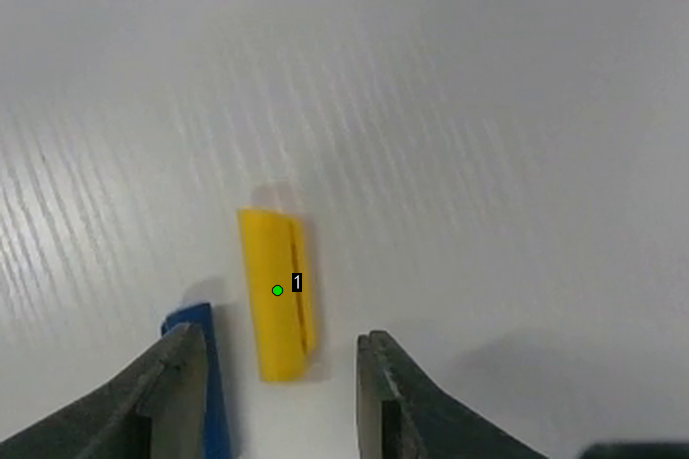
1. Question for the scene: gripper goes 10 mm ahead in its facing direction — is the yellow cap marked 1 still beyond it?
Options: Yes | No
Yes
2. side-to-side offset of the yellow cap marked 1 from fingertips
Left: 5 mm
